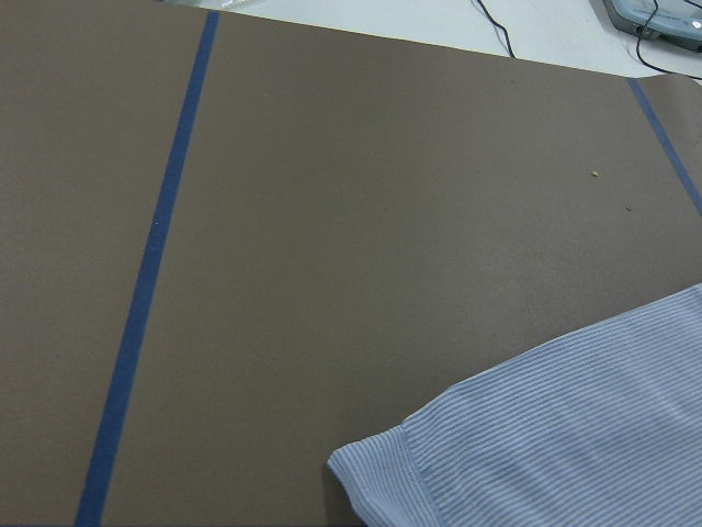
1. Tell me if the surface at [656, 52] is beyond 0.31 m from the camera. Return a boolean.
True
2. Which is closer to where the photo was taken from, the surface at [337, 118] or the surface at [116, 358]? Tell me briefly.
Closer: the surface at [116, 358]
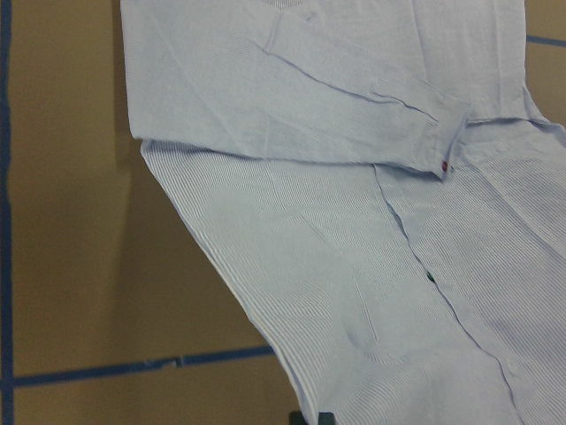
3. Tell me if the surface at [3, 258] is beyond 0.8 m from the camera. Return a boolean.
False
